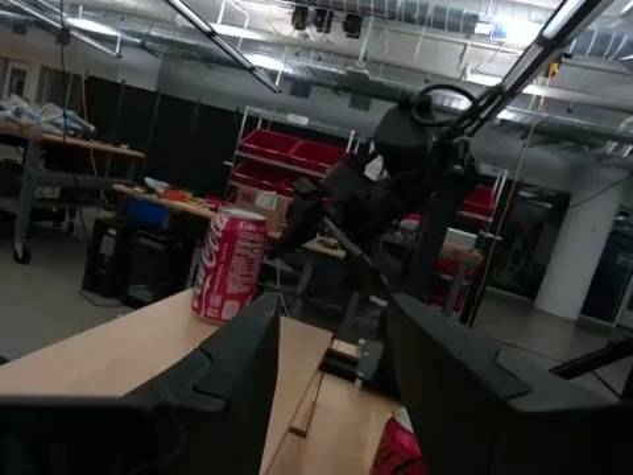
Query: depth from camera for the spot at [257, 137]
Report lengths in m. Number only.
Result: 3.54
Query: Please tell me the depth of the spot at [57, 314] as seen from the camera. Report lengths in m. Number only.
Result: 2.44
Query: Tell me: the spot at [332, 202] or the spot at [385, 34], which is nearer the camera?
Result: spot at [332, 202]
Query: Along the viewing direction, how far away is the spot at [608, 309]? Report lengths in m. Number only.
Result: 4.51
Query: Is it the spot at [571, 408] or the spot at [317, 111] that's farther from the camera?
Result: spot at [317, 111]
